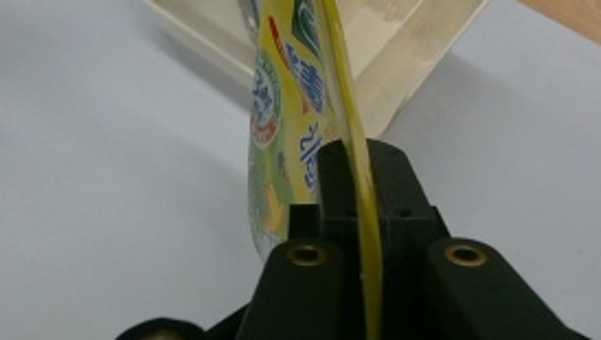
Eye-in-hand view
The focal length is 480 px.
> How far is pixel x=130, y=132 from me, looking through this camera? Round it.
The camera's distance to pixel x=130, y=132 comes out to 36 centimeters.
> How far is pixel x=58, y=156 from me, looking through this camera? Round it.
The camera's distance to pixel x=58, y=156 comes out to 35 centimeters.
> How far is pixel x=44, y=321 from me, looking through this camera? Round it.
The camera's distance to pixel x=44, y=321 comes out to 31 centimeters.
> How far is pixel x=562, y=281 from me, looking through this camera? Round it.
The camera's distance to pixel x=562, y=281 comes out to 32 centimeters.
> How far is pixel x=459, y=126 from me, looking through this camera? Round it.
The camera's distance to pixel x=459, y=126 comes out to 36 centimeters.
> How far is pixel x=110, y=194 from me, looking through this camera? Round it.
The camera's distance to pixel x=110, y=194 comes out to 34 centimeters.
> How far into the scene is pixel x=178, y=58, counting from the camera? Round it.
The distance from the camera to pixel x=178, y=58 is 38 centimeters.
